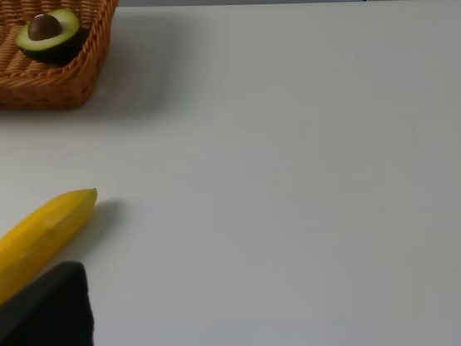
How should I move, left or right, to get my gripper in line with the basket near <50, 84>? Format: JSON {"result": "left"}
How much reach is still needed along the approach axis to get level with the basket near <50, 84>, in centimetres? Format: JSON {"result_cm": 36}
